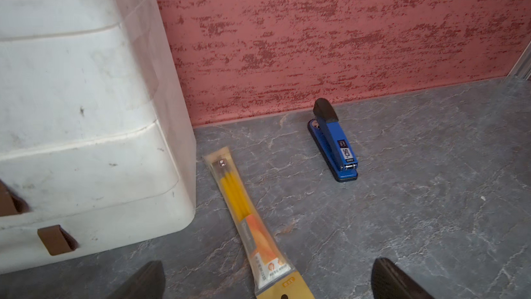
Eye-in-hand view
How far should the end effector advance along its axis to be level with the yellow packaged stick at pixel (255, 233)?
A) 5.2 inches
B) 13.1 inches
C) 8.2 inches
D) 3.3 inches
A
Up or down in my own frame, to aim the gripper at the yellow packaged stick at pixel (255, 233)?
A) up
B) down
B
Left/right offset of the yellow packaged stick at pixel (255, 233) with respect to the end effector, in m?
0.014 metres to the left
